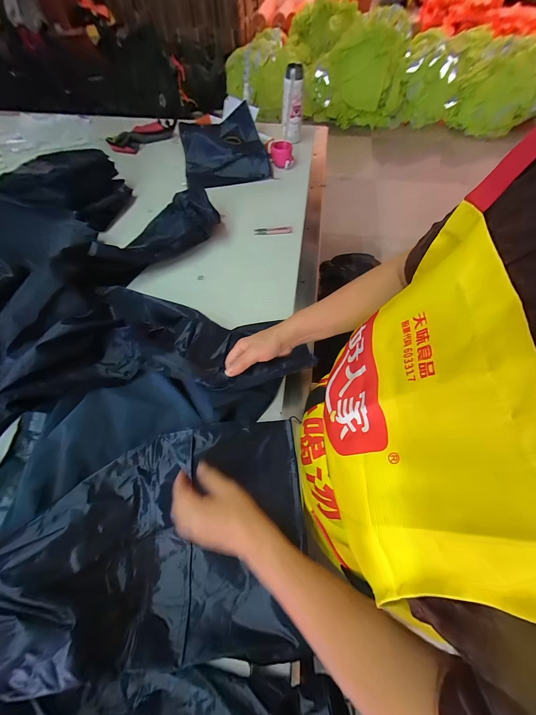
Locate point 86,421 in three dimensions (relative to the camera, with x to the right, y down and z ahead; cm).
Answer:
(-31.2, 11.0, 42.9)

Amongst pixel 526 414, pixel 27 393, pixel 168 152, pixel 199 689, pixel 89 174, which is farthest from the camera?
pixel 168 152

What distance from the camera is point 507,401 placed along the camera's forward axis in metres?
0.139

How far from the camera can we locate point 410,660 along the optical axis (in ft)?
0.662

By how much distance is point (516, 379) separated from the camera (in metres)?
0.138

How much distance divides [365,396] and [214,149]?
0.965 m

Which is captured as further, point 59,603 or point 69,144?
point 69,144

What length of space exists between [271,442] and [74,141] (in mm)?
1353

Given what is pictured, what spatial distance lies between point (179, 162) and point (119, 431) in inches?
36.02

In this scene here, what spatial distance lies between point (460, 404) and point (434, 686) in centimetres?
21.9

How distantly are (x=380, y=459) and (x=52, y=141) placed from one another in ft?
5.248

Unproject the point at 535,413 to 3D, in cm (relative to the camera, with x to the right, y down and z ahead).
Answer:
(13.7, 2.9, 12.8)

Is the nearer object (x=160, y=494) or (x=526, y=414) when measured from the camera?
(x=526, y=414)

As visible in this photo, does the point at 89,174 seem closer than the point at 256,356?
No

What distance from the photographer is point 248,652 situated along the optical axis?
302mm

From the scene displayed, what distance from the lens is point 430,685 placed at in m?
0.188

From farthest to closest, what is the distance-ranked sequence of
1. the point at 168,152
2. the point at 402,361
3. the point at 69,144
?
the point at 69,144 > the point at 168,152 > the point at 402,361

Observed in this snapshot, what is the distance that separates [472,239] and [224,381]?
311mm

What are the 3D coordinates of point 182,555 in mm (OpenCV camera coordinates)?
(-121, 280, 352)

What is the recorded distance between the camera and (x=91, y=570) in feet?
1.030

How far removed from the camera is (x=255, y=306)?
0.731 metres

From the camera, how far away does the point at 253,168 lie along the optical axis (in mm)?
788

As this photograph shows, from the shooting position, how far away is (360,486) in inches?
8.07
